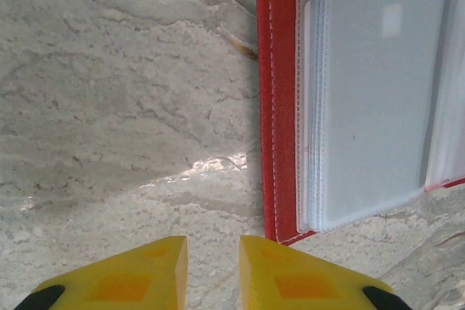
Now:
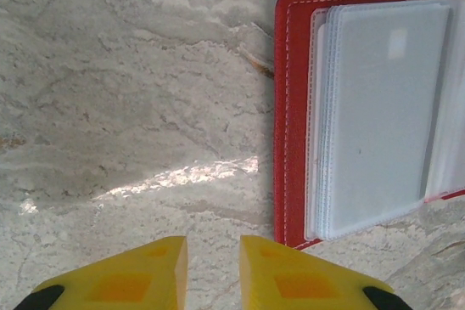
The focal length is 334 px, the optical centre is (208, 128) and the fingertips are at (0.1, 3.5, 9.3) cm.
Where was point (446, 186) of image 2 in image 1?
[448, 173]
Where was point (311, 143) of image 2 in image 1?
[301, 130]
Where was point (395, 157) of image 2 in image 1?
[392, 143]
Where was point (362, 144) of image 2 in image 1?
[356, 130]
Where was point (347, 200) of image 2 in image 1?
[341, 190]
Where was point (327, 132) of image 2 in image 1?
[318, 117]
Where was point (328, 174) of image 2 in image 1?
[320, 162]
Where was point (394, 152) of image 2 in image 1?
[391, 138]
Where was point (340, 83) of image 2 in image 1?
[330, 64]
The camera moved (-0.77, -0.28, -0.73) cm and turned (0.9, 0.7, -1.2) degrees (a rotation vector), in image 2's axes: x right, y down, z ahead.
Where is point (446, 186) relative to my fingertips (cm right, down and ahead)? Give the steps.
Match in image 1: (448, 173)
Lens distortion: small
With the camera's turn undone = (448, 173) rotated by (-0.9, -0.7, 1.2) degrees = (441, 183)
Disparity in x = 441 − 446 = -5 px, too small to triangulate
Estimated depth ≈ 16.5 cm
Right of the camera = (x − centre x) × depth / focal length = (446 − 208) × 16.5 / 334 = 11.8 cm
Down from the camera = (y − centre y) × depth / focal length = (186 − 128) × 16.5 / 334 = 2.9 cm
From the fingertips = (right, down, depth) − fingertips = (11.8, 2.9, 16.5) − (0.1, 3.5, 9.3) = (11.7, -0.6, 7.2) cm
Between the fingers? no
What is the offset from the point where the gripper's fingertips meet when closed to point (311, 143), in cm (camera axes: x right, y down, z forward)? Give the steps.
Match in image 1: (301, 130)
Lens distortion: small
With the camera's turn undone = (301, 130) rotated by (-0.9, -0.7, 1.2) degrees = (297, 137)
Disparity in x = 297 − 311 = -14 px
Pixels from centre = 297 − 208 = 89 px
Depth = (focal length × move right − pixels from centre × move ahead) / disparity = (334 × (-0.77) − 89 × (-0.73)) / (-14) = (-257.18 − (-64.97)) / (-14) = -192.21 / (-14) = 13.7 cm
Right of the camera = (x − centre x) × depth / focal length = (311 − 208) × 13.7 / 334 = 4.2 cm
Down from the camera = (y − centre y) × depth / focal length = (143 − 128) × 13.7 / 334 = 0.6 cm
From the fingertips = (right, down, depth) − fingertips = (4.2, 0.6, 13.7) − (0.1, 3.5, 9.3) = (4.1, -2.9, 4.4) cm
Between the fingers? no
